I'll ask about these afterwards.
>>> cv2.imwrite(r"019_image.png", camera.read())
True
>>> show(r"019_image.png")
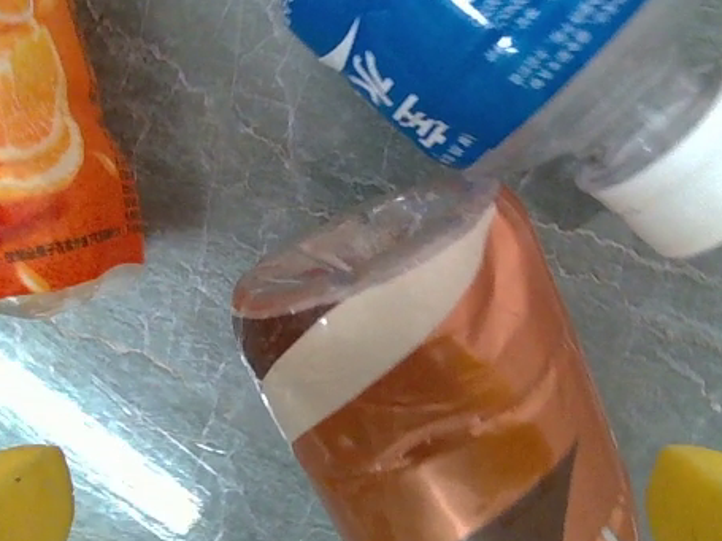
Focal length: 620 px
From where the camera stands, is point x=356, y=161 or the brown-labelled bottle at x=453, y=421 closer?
The brown-labelled bottle at x=453, y=421.

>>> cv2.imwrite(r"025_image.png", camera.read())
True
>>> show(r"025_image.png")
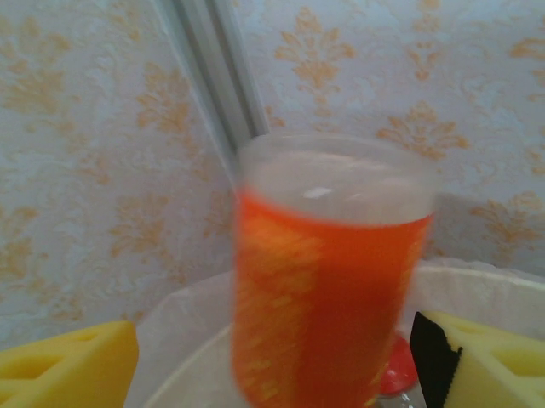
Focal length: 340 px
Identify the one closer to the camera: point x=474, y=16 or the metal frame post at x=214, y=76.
Point x=474, y=16.

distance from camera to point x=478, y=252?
27.8 cm.

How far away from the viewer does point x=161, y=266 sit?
27.5 cm.

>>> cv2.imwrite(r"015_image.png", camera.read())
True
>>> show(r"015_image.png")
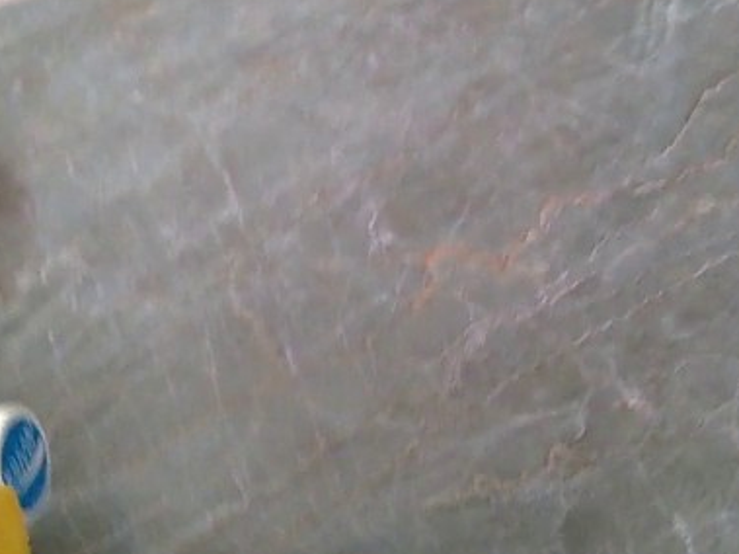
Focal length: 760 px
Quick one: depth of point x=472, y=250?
26.8 cm.

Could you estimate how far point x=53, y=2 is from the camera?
41.2 cm.

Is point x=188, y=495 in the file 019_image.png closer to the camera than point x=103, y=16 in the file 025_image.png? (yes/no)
Yes.

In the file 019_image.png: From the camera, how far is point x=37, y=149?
10.2 cm.

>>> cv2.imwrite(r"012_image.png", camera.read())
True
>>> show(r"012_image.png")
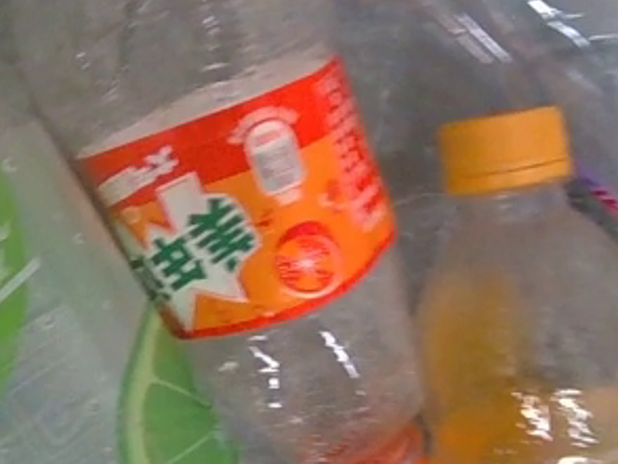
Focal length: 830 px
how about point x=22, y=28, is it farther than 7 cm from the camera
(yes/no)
Yes.

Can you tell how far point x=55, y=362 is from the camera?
13.5 cm.

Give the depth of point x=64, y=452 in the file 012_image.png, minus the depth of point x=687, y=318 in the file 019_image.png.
-2.1 cm.

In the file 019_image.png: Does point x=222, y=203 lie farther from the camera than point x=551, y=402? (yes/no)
Yes.

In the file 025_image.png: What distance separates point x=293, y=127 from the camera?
28.4 cm.

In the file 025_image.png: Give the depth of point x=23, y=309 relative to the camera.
19.2 cm.

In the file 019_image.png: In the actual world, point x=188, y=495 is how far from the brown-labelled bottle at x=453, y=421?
9.8 cm.

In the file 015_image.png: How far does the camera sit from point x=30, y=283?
28.6 cm.

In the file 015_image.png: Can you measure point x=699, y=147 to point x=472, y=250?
10.0 cm.

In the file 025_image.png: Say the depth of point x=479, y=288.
14.6 cm.

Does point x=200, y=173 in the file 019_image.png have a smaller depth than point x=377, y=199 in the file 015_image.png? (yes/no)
Yes.

